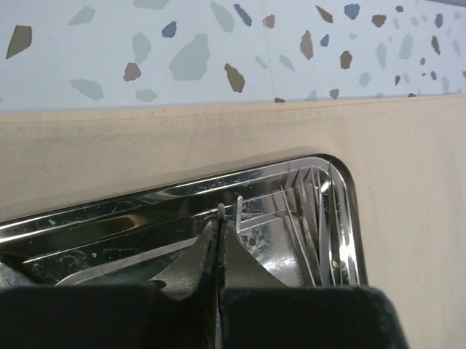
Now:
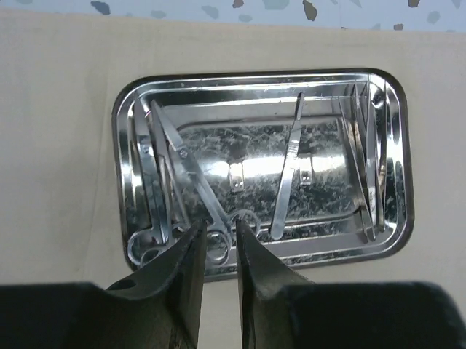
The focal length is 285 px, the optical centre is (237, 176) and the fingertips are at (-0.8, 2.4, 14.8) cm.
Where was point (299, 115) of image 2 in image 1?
[238, 224]
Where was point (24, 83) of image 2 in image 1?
out of view
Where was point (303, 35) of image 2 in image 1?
[230, 118]
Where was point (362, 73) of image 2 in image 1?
[304, 159]
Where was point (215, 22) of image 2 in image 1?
[97, 106]
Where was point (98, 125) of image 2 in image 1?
out of view
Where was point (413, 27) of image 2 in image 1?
[348, 92]
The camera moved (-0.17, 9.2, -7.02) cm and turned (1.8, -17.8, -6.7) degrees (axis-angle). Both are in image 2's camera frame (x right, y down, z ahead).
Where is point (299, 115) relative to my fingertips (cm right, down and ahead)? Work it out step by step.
Match in image 1: (238, 224)
Lens distortion: small
Without the rotation = (238, 224) rotated by (-1.8, 17.8, 6.7) degrees = (323, 241)
Shift in y = 241 − 115 = 126 px
Pixels from centre = 241 − 176 = 65 px
Depth = (focal length × move down − pixels from centre × move ahead) ÷ shift = (285 × 9.2 − 65 × (-7.02)) ÷ 126 = (2622 − (-456.3)) ÷ 126 = 3078.3 ÷ 126 = 24.4 cm
Right of the camera = (x − centre x) × depth ÷ focal length = (299 − 237) × 24.4 ÷ 285 = 5.3 cm
Down from the camera = (y − centre y) × depth ÷ focal length = (115 − 176) × 24.4 ÷ 285 = -5.2 cm
From the fingertips = (right, down, depth) − fingertips = (5.3, -5.2, 24.4) − (-0.8, 2.4, 14.8) = (6.1, -7.6, 9.6) cm
Between the fingers? no
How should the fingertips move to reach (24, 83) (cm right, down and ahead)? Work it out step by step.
Match in image 1: out of view, so can't triangulate
Depth ≈ 21.5 cm
Right of the camera ≈ -16.4 cm
Down from the camera ≈ -7.2 cm
From the fingertips = (right, down, depth) − fingertips = (-16.4, -7.2, 21.5) − (-0.8, 2.4, 14.8) = (-15.6, -9.6, 6.7) cm
Between the fingers? no
